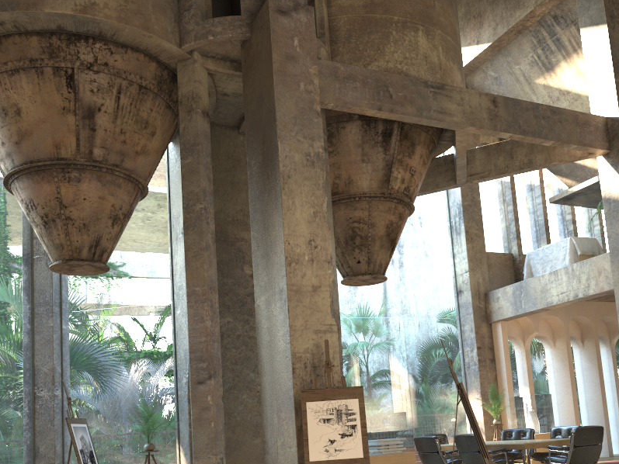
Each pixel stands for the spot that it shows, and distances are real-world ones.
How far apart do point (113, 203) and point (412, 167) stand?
195 inches

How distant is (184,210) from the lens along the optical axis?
31.1 feet

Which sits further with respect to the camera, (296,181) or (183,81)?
(183,81)

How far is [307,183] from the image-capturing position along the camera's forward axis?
28.0ft

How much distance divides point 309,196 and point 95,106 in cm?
328

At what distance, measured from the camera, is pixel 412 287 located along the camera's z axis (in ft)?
187

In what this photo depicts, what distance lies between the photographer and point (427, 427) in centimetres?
5026

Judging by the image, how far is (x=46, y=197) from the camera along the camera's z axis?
9.63 metres

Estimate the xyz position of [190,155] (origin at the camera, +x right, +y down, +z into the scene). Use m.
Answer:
(-1.62, -1.02, 9.67)

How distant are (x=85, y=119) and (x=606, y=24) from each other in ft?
30.4

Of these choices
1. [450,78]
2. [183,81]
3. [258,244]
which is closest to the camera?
[258,244]

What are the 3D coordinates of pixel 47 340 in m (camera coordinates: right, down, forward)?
(-4.56, 1.89, 11.92)

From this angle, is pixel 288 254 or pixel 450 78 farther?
pixel 450 78

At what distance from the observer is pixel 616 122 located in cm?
1241

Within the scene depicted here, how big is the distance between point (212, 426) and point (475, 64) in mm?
11531

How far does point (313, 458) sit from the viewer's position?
700cm

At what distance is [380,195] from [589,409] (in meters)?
9.03

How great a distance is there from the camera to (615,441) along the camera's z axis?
171 ft

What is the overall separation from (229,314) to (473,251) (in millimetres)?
7066

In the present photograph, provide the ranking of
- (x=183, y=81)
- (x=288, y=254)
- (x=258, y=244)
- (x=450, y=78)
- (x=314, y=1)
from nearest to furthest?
(x=288, y=254) → (x=258, y=244) → (x=183, y=81) → (x=314, y=1) → (x=450, y=78)

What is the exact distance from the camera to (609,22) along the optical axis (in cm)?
1290

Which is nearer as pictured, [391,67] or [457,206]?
[391,67]

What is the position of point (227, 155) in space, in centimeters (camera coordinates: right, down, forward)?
(-140, -129, 1219)
